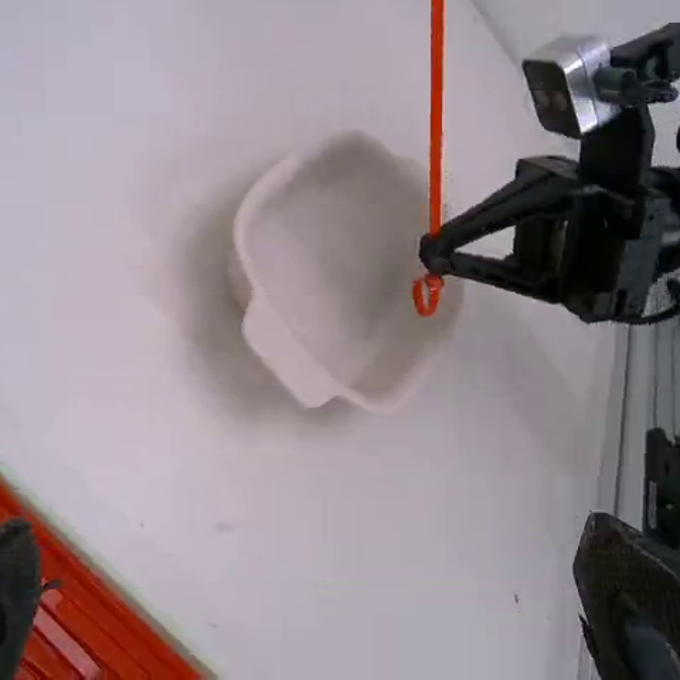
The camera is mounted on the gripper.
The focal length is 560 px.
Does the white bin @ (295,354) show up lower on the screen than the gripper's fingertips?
No.
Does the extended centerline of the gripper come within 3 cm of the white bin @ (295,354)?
no
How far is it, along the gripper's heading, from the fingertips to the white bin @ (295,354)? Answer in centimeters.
Something like 16.7 cm.
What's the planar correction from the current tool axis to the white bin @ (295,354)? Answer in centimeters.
The gripper should go 0.6 cm to the left and 4.9 cm down.
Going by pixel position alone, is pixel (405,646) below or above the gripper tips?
Pixel (405,646) appears below the gripper tips in the camera image.
